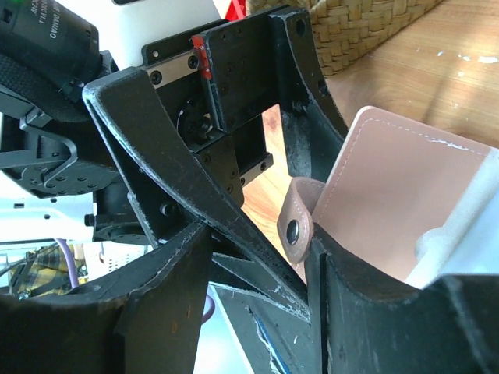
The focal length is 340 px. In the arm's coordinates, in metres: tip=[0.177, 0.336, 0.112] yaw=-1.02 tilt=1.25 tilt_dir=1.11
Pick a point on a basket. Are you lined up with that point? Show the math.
Basket: at (353, 23)
Going straight down, the gripper lands at: (279, 224)
Offset right in the picture: about 0.005 m
Offset up in the picture: about 0.107 m
Picture right, in the arm's axes = (cos(yaw), sin(yaw)) = (cos(-1.02), sin(-1.02)) = (0.523, -0.852)
Picture up, in the arm's axes = (-sin(yaw), cos(yaw)) = (0.852, 0.523)
Move = offset right * picture right + offset up * picture up = 0.005 * (0.523, -0.852) + 0.107 * (0.852, 0.523) = (0.094, 0.052) m
Goal = tip + move = (0.177, 0.336) + (0.094, 0.052) = (0.271, 0.388) m
Length of the move = sqrt(0.094^2 + 0.052^2) = 0.107 m
Lined up (within 0.02 m)? 0.107 >= 0.02, so no
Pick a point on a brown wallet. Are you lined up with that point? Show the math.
Brown wallet: at (415, 179)
Going straight down, the gripper lands at: (279, 224)
Offset right in the picture: about 0.042 m
Offset up in the picture: about 0.019 m
Picture right, in the arm's axes = (cos(yaw), sin(yaw)) = (cos(-1.02), sin(-1.02)) = (0.523, -0.852)
Picture up, in the arm's axes = (-sin(yaw), cos(yaw)) = (0.852, 0.523)
Move = offset right * picture right + offset up * picture up = 0.042 * (0.523, -0.852) + 0.019 * (0.852, 0.523) = (0.038, -0.026) m
Goal = tip + move = (0.177, 0.336) + (0.038, -0.026) = (0.215, 0.310) m
Length of the move = sqrt(0.038^2 + (-0.026)^2) = 0.046 m
Lined up (within 0.02 m)? 0.046 >= 0.02, so no
